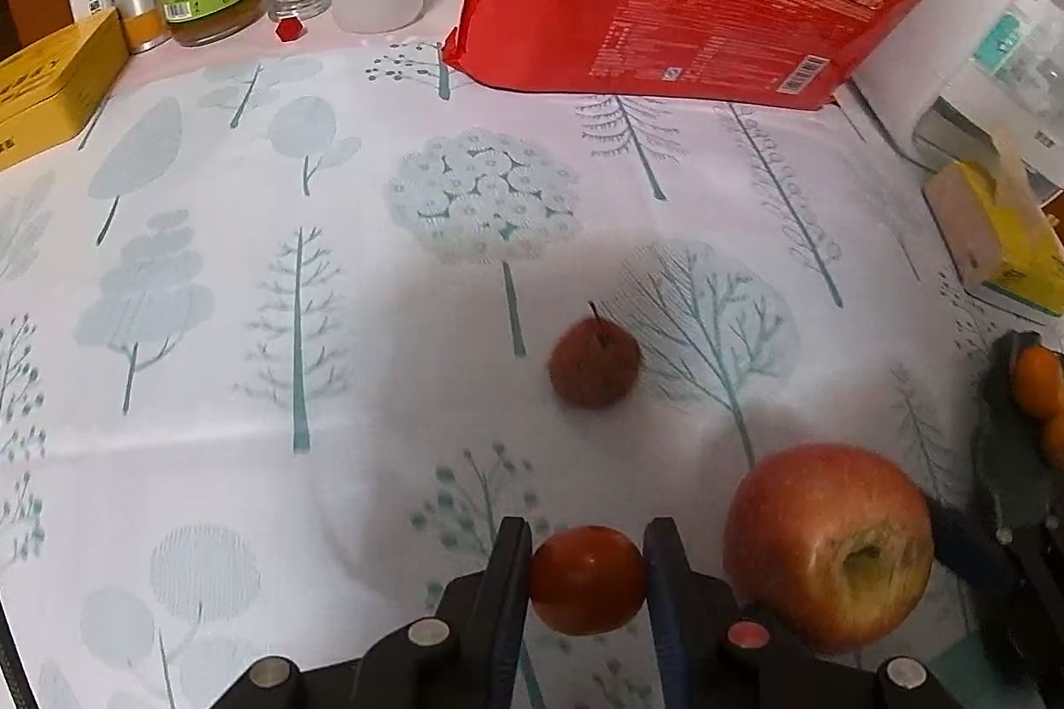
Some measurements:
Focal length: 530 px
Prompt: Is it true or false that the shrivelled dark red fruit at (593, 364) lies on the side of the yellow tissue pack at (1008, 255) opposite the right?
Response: true

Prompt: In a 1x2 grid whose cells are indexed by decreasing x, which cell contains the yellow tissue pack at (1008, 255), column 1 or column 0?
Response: column 0

